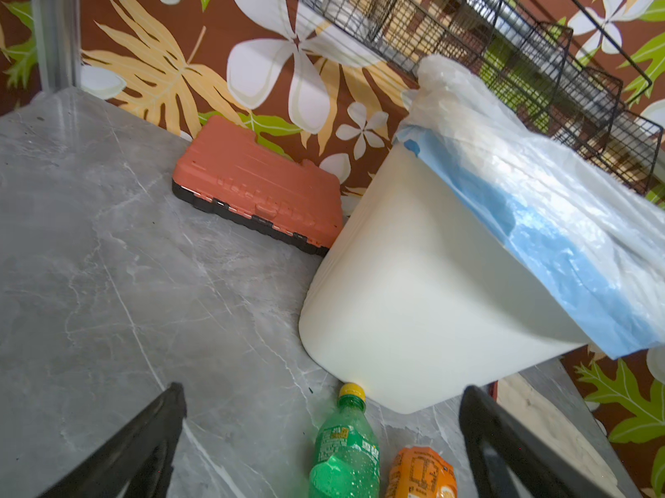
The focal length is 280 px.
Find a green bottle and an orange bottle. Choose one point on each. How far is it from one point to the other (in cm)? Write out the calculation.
Green bottle: pixel (345, 472), depth ~ 23.2 cm
Orange bottle: pixel (420, 476), depth ~ 26.1 cm
Gap in the image plane ~ 7.7 cm
Depth gap = 26.1 - 23.2 = 2.9 cm
Straight-line distance = sqrt(gap in the image plane**2 + depth gap**2) = sqrt(7.7**2 + 2.9**2) = 8.2 cm
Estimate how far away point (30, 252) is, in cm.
27.3
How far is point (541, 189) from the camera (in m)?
0.143
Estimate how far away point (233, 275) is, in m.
0.371
